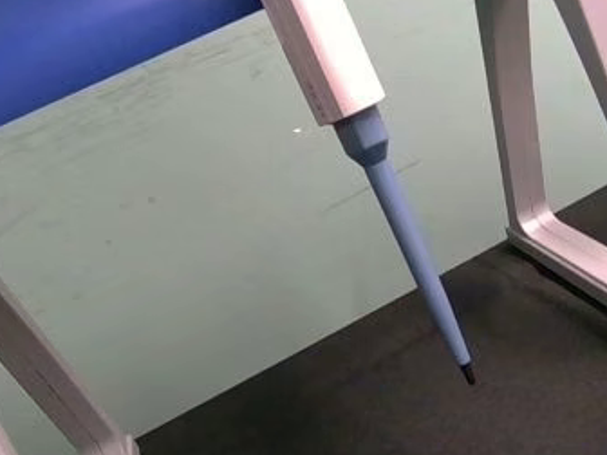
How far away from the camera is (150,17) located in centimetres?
24.8

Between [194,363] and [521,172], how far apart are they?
430mm

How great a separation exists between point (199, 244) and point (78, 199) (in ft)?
0.387

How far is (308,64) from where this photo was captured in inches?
8.95

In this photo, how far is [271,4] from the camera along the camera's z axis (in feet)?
0.744

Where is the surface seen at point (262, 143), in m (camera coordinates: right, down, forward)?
(-0.038, -0.079, 0.677)

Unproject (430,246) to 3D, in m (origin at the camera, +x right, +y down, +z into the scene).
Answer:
(0.136, 0.020, 0.756)

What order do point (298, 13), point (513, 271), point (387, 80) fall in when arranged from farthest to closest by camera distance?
point (387, 80) > point (513, 271) > point (298, 13)

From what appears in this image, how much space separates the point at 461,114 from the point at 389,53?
104mm

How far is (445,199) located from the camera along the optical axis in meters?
0.751

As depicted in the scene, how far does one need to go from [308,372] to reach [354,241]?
33.9cm

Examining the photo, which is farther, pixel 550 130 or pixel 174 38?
pixel 550 130

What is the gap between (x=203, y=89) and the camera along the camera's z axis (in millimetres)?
650

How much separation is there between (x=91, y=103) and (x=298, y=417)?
1.231 feet

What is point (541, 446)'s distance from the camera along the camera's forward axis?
29.1 centimetres

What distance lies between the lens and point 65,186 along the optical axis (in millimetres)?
636

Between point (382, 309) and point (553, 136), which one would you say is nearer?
point (382, 309)

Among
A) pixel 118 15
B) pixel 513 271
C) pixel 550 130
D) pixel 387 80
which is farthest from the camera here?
pixel 550 130

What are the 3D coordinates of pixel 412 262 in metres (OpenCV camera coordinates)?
(0.038, 0.012, 0.249)

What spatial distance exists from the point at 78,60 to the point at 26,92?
0.069ft

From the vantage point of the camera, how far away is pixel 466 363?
0.845 feet

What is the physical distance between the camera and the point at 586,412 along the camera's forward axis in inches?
11.74

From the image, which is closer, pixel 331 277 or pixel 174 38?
pixel 174 38
